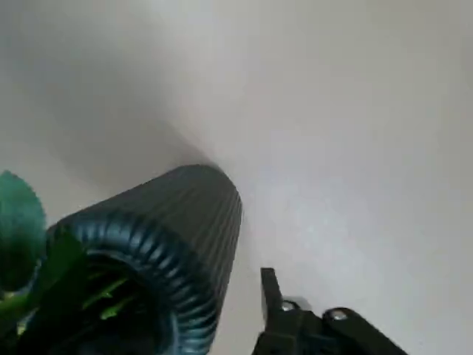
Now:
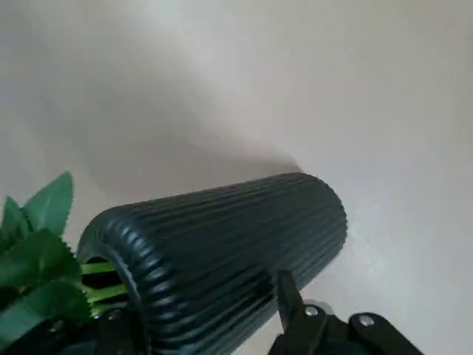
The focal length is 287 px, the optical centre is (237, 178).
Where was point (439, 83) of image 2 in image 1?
[431, 94]
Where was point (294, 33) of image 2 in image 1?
[303, 26]
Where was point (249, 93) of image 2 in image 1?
[252, 81]
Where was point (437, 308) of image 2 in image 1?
[402, 301]
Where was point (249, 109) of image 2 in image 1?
[250, 98]
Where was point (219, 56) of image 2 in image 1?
[225, 39]
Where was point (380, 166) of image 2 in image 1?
[370, 167]
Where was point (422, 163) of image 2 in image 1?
[407, 168]
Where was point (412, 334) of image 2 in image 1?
[378, 324]
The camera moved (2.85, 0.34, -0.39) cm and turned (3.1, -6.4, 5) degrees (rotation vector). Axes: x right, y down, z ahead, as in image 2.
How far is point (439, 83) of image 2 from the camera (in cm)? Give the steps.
Same point in image 1: (431, 94)
Lens distortion: small
Without the rotation = (431, 94) rotated by (-3.1, 6.4, -5) degrees = (470, 85)
Shift in x = 470 - 439 = 31 px
Pixels from centre = 470 - 237 = 233 px
Depth = (focal length × move right - pixels from centre × move ahead) / shift = (287 × 2.85 - 233 × (-0.39)) / 31 = (817.95 - (-90.87)) / 31 = 908.82 / 31 = 29.3 cm
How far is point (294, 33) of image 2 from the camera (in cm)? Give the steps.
Same point in image 1: (303, 26)
Lens distortion: small
Without the rotation = (303, 26) rotated by (-3.1, 6.4, -5) degrees = (322, 35)
Shift in x = 322 - 294 = 28 px
Pixels from centre = 322 - 237 = 85 px
Depth = (focal length × move right - pixels from centre × move ahead) / shift = (287 × 2.85 - 85 × (-0.39)) / 28 = (817.95 - (-33.15)) / 28 = 851.1 / 28 = 30.4 cm
